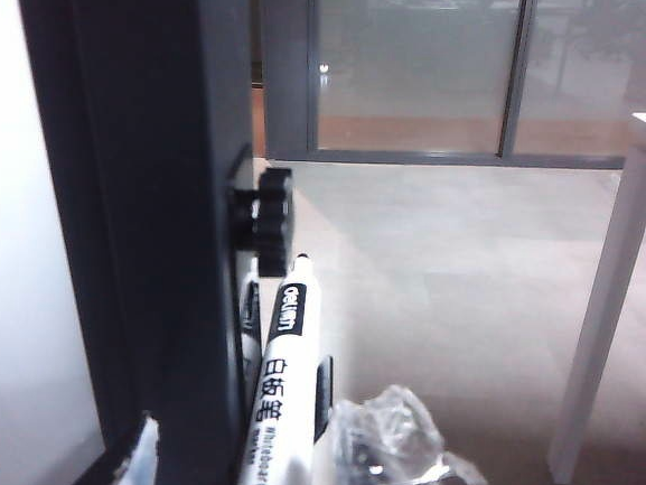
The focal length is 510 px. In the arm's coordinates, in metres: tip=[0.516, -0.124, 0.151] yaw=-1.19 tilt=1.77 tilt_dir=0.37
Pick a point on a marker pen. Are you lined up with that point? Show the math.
Marker pen: at (288, 384)
Going straight down, the gripper lands at: (246, 418)
Offset right in the picture ≈ 0.007 m
Offset up in the picture ≈ 0.020 m
Picture right, in the arm's axes = (cos(yaw), sin(yaw)) = (cos(-1.19), sin(-1.19)) = (0.372, -0.928)
Picture up, in the arm's axes = (-sin(yaw), cos(yaw)) = (0.928, 0.372)
Move = offset right * picture right + offset up * picture up = 0.007 * (0.372, -0.928) + 0.020 * (0.928, 0.372) = (0.021, 0.001) m
New position = tip + move = (0.516, -0.124) + (0.021, 0.001) = (0.537, -0.123) m
Length of the move = sqrt(0.021^2 + 0.001^2) = 0.021 m
Lined up (within 0.02 m)? 0.021 >= 0.02, so no
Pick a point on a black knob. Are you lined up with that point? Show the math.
Black knob: at (269, 222)
Going straight down, the gripper lands at: (246, 418)
Offset right in the picture ≈ 0.004 m
Offset up in the picture ≈ 0.010 m
Picture right, in the arm's axes = (cos(yaw), sin(yaw)) = (cos(-1.19), sin(-1.19)) = (0.372, -0.928)
Picture up, in the arm's axes = (-sin(yaw), cos(yaw)) = (0.928, 0.372)
Move = offset right * picture right + offset up * picture up = 0.004 * (0.372, -0.928) + 0.010 * (0.928, 0.372) = (0.011, 0.000) m
New position = tip + move = (0.516, -0.124) + (0.011, 0.000) = (0.527, -0.124) m
Length of the move = sqrt(0.011^2 + 0.000^2) = 0.011 m
Lined up (within 0.02 m)? 0.011 < 0.02, so yes
